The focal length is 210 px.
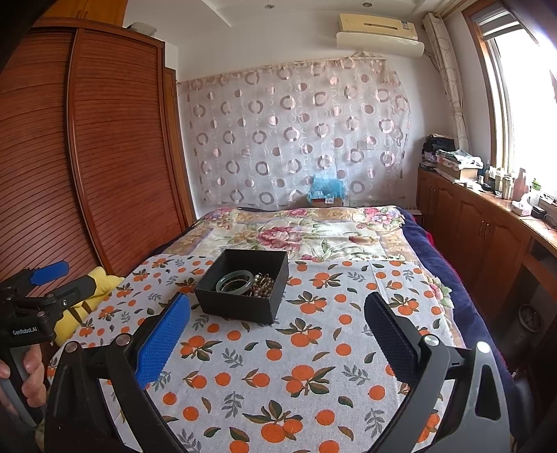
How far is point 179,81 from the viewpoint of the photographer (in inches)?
70.73

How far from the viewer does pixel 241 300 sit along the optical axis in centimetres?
29.7

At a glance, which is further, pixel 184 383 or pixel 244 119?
pixel 244 119

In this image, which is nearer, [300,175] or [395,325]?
[395,325]

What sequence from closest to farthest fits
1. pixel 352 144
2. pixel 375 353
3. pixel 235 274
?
pixel 375 353
pixel 235 274
pixel 352 144

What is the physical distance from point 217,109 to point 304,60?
3.384 ft

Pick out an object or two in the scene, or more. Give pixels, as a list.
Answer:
- bangle (234, 279)

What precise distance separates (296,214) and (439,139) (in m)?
1.58

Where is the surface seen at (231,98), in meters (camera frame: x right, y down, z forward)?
(-0.467, -1.394, 1.829)

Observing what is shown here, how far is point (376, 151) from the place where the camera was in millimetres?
1801

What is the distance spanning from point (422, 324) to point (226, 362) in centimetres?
29.5

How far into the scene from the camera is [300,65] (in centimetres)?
158.1

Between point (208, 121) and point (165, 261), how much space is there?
6.516 ft

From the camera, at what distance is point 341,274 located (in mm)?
400

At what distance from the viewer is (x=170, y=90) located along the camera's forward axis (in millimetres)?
1696

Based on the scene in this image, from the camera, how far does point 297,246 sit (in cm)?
109.2

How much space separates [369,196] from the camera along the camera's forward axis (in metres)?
2.00

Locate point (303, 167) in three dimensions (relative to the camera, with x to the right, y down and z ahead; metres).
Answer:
(0.261, -0.673, 2.057)
